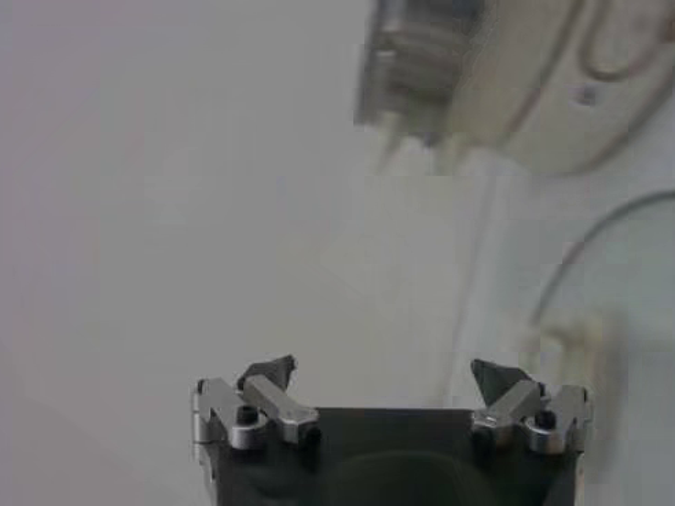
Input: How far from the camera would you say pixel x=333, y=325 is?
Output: About 667 mm.
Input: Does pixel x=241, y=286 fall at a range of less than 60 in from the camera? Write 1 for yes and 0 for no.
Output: 1
